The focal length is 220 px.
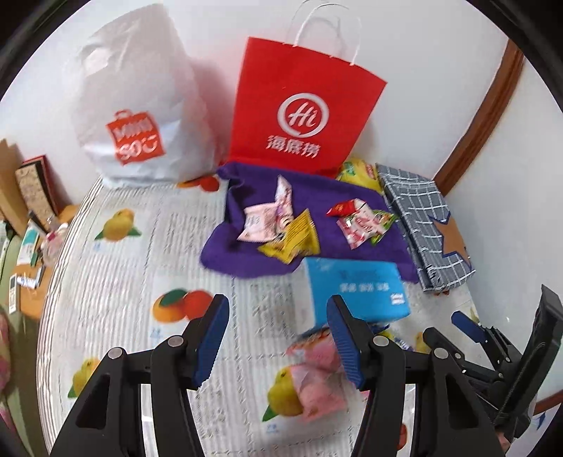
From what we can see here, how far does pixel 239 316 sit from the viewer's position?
10.00 inches

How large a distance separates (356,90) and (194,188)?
0.330 metres

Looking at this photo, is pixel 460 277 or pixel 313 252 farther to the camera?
pixel 460 277

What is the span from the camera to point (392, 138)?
1.544ft

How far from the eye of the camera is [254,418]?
0.178 meters

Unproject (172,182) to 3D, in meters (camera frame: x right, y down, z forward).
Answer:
(-0.194, -0.113, 0.352)

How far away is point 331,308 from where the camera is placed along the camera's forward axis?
0.107 m

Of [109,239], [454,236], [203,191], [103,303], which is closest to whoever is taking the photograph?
[103,303]

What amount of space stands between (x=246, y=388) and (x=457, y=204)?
79.3 centimetres

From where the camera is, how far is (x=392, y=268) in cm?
28.7

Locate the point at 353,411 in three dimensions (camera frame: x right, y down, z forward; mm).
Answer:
(96, 213, 200)

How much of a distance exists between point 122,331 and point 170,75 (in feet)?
1.078

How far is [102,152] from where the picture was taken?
24.6 centimetres

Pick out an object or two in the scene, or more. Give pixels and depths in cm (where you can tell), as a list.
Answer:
- folded grey checked cloth [429,225]: 45.9 cm
- yellow packet [293,239]: 28.1 cm
- blue box [355,289]: 24.6 cm
- purple cloth [352,196]
- red paper bag [302,112]: 30.9 cm
- white plastic bag [137,116]: 21.8 cm

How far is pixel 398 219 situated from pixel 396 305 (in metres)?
0.257

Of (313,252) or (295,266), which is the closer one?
(295,266)

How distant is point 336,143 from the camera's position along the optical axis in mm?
359

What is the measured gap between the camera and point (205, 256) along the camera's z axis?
0.895ft
